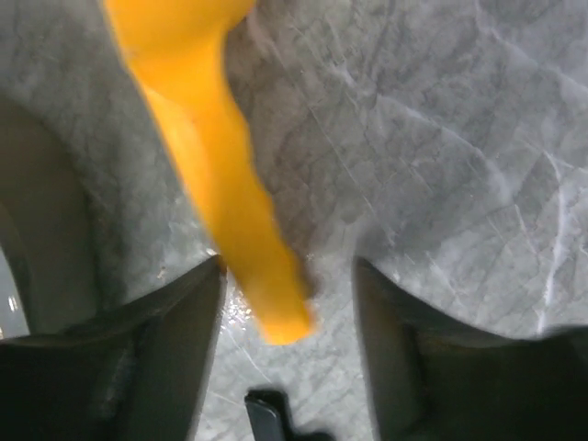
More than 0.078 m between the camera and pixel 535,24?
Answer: Yes.
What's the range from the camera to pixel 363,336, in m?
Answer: 0.121
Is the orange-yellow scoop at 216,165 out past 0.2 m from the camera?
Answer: No.
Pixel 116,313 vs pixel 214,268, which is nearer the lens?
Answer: pixel 116,313
